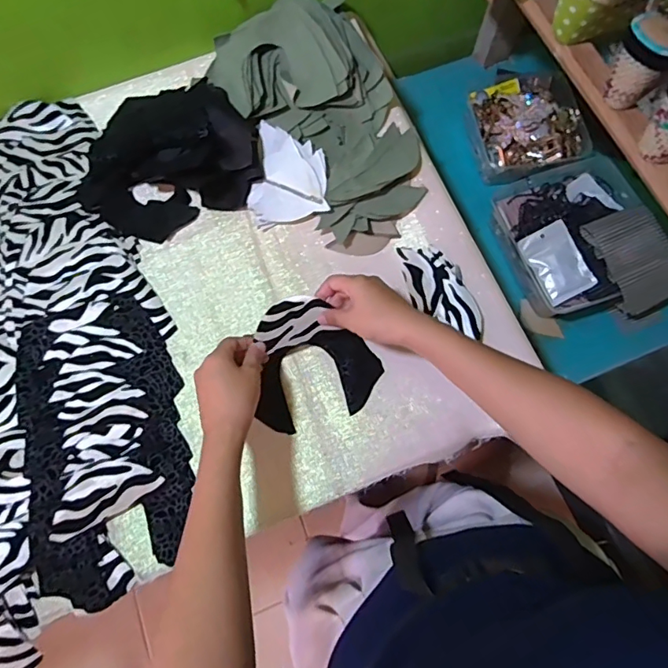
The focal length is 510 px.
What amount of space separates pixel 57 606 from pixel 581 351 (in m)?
0.691

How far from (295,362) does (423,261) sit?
7.58 inches

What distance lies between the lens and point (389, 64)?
33.06 inches

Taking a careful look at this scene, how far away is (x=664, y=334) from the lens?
711 mm

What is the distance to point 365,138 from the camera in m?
0.625

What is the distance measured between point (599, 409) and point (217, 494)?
302 millimetres

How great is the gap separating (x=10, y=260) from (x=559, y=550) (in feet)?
2.149

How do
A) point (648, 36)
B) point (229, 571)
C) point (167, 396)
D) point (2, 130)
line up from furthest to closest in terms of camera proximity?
point (2, 130) → point (167, 396) → point (648, 36) → point (229, 571)

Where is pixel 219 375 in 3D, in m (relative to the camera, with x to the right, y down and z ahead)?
(-0.105, 0.036, 0.478)

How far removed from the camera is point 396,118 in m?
0.634

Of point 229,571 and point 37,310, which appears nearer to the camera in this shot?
point 229,571

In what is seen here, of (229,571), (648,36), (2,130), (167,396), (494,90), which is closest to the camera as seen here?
(229,571)

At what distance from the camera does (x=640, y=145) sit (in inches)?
19.59

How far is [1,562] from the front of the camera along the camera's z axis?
0.527m

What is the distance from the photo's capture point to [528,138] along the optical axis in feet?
2.342

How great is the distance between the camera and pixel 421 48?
82.8cm

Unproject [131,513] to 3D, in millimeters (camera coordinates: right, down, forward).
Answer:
(-217, 187, 570)

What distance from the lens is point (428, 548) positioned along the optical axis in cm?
45.4

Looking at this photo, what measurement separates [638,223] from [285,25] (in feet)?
1.724

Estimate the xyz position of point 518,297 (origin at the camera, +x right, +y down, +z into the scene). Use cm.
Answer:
(26.6, -5.7, 73.1)

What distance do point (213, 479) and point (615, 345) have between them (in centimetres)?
57.9

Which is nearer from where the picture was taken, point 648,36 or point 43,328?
point 648,36

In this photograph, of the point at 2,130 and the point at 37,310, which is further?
the point at 2,130
